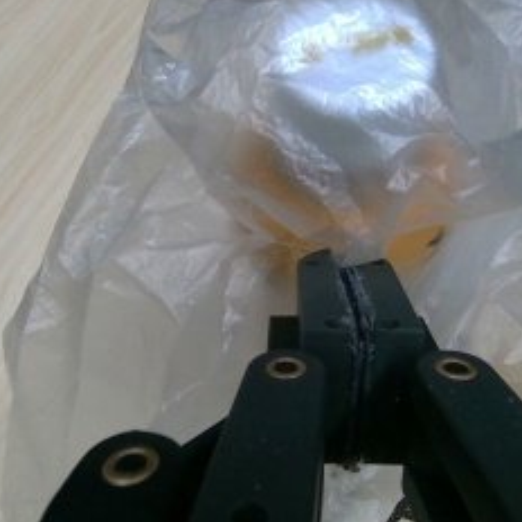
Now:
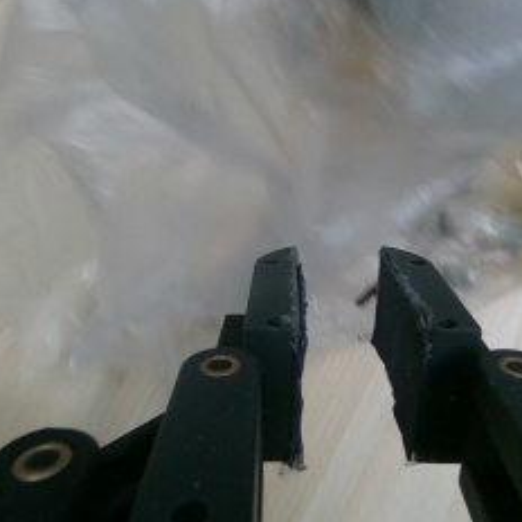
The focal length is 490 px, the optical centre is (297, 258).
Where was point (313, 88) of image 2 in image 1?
hidden
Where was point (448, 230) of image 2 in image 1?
hidden
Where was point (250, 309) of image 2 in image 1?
on the gripper
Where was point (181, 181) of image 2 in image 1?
hidden
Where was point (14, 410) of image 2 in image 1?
out of view
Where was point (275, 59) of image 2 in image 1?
hidden
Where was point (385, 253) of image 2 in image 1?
on the gripper
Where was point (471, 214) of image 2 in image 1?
hidden
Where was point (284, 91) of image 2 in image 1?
hidden
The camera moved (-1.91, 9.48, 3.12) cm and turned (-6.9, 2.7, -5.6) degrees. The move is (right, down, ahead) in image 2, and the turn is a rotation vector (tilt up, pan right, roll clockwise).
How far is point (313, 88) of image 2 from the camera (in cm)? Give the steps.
In image 1: hidden, so can't triangulate
Estimated depth ~ 19.3 cm
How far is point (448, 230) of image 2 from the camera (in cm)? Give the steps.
In image 1: hidden, so can't triangulate
Estimated depth ~ 18.4 cm
